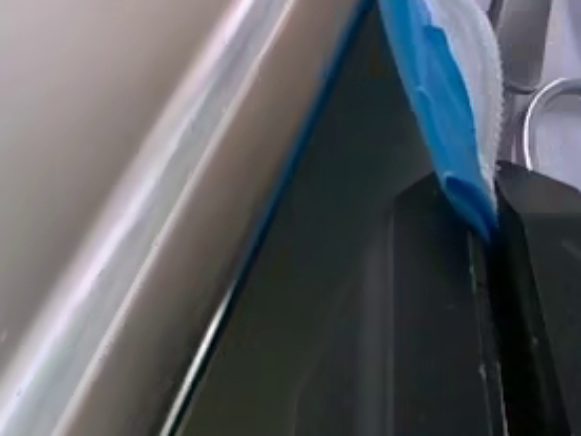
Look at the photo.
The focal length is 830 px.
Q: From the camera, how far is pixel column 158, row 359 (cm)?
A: That's 11 cm.
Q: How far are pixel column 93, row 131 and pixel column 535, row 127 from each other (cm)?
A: About 7 cm apart.
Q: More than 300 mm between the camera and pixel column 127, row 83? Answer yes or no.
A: no
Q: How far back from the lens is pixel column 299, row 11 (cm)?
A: Pixel column 299, row 11 sits about 15 cm away.
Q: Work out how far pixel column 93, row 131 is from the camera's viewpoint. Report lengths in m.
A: Depth: 0.14 m.
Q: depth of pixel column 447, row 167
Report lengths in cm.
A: It's about 7 cm away.
